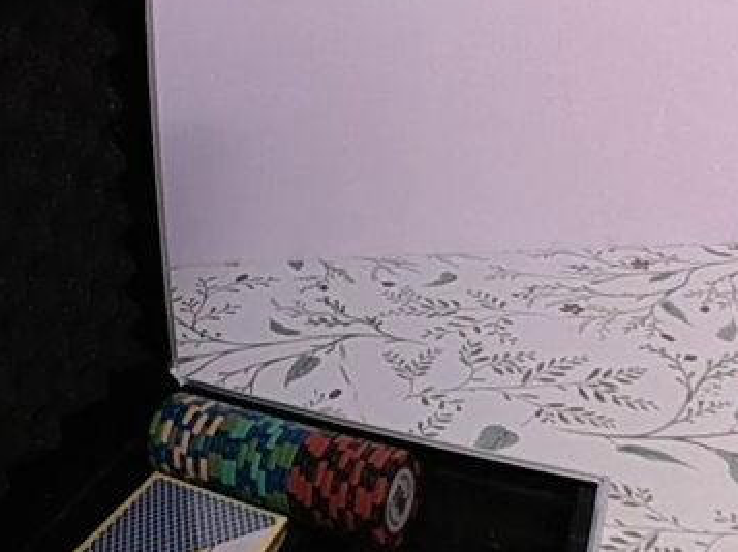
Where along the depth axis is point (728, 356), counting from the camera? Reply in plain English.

0.392 metres or so.

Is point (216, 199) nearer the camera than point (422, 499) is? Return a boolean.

False

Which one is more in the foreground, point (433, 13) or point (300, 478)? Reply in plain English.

Should be point (300, 478).

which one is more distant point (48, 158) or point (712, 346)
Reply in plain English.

Point (712, 346).

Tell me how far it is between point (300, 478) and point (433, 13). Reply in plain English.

Around 0.314 metres, point to point.

